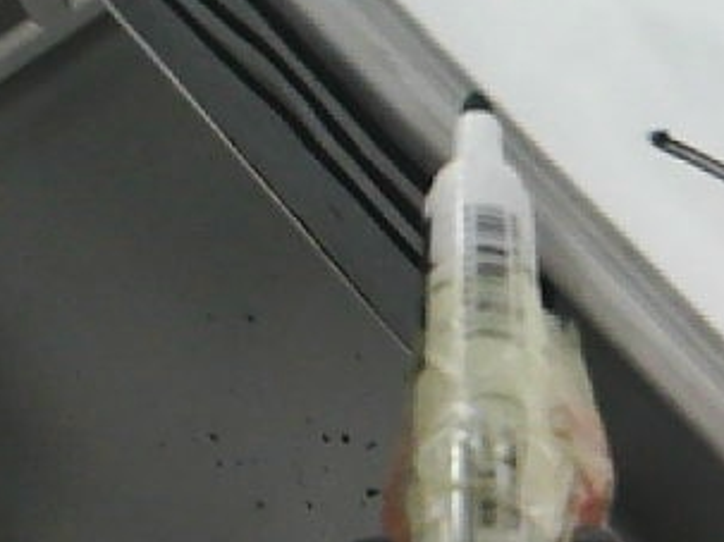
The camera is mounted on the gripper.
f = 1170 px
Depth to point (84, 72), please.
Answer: 1198 millimeters
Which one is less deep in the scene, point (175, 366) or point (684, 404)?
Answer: point (684, 404)
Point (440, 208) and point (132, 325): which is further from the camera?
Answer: point (132, 325)
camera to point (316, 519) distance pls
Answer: 1043 millimeters
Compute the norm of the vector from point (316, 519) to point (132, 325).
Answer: 251 millimeters
